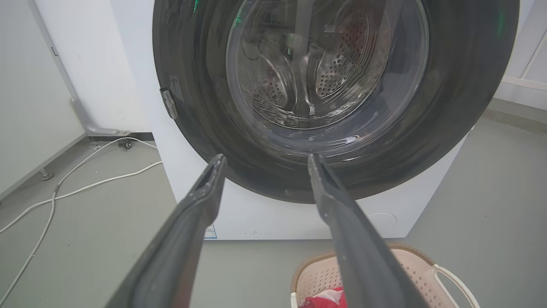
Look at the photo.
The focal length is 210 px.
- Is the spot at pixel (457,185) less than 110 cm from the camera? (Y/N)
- Y
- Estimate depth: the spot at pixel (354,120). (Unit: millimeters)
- 420 mm
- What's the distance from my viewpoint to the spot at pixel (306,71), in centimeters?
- 40.2 cm
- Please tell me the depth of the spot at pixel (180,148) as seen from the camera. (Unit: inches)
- 16.3 in
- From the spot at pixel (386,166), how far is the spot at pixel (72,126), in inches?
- 51.4 in
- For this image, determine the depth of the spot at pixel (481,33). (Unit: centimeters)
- 26.7 cm
